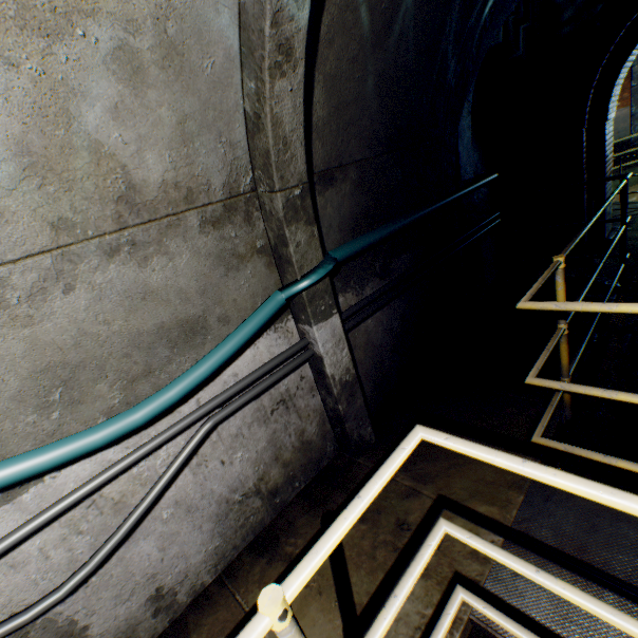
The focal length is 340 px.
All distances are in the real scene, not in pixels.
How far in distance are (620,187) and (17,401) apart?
17.1 feet

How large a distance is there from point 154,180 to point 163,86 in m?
0.42

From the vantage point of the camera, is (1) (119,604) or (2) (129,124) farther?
(1) (119,604)

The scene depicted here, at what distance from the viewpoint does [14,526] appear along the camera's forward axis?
155 centimetres

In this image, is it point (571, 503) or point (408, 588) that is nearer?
point (408, 588)

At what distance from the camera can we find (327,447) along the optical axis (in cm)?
291

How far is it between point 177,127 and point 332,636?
9.05 ft

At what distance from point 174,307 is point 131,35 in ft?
4.03

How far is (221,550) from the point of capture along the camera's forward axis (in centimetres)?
228

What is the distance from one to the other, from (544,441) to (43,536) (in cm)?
284

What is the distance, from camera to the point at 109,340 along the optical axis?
5.72 feet

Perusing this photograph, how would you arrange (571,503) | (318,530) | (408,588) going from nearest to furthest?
(408,588) < (571,503) < (318,530)

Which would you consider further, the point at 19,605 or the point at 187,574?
the point at 187,574

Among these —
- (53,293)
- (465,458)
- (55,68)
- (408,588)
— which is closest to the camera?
(408,588)

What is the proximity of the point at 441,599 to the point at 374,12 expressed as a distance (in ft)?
11.5

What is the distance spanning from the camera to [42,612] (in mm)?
1560

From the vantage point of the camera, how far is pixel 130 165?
163 centimetres

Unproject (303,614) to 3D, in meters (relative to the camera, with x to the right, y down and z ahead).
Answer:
(-0.09, 1.69, 1.90)

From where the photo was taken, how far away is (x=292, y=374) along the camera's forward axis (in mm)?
2592

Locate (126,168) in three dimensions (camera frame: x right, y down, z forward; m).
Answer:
(-0.92, -0.71, 1.62)

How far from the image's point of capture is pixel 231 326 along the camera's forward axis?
2212 mm

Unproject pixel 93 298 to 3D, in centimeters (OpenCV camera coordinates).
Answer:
(-111, -10, 167)

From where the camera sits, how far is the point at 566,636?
1.51 meters
